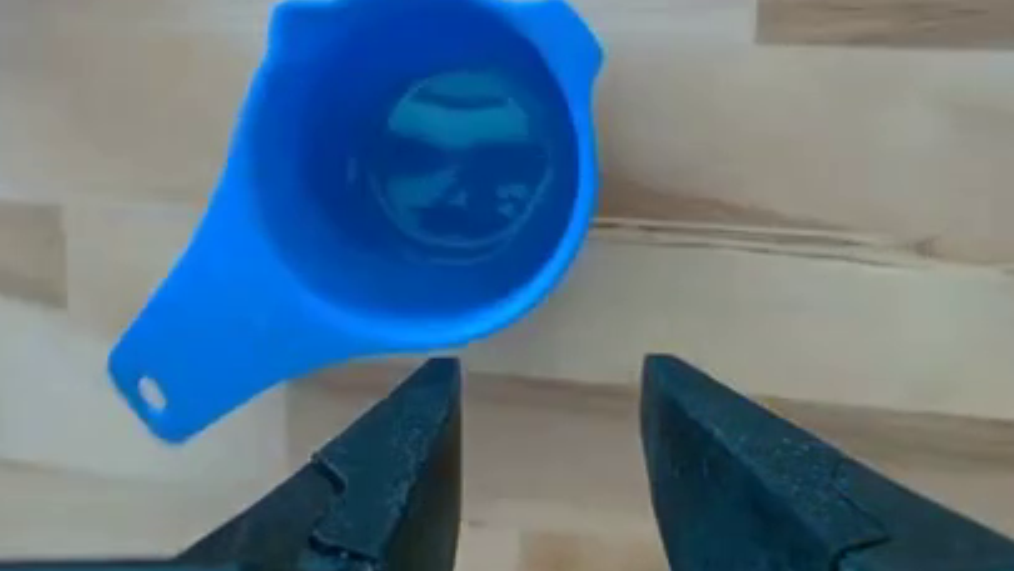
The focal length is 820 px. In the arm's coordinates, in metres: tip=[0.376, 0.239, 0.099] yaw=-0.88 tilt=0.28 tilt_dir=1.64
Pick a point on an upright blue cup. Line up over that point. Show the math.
Upright blue cup: at (421, 184)
Where the gripper would land: (617, 245)
Offset right in the picture: about -0.051 m
Offset up in the picture: about 0.015 m
Picture right, in the arm's axes = (cos(yaw), sin(yaw)) = (cos(-0.88), sin(-0.88)) = (0.637, -0.771)
Picture up, in the arm's axes = (-sin(yaw), cos(yaw)) = (0.771, 0.637)
Move = offset right * picture right + offset up * picture up = -0.051 * (0.637, -0.771) + 0.015 * (0.771, 0.637) = (-0.021, 0.049) m
Target = tip + move = (0.376, 0.239) + (-0.021, 0.049) = (0.355, 0.288) m
Distance to move = sqrt((-0.021)^2 + 0.049^2) = 0.053 m
Already lined up (within 0.02 m)? 0.053 >= 0.02, so no
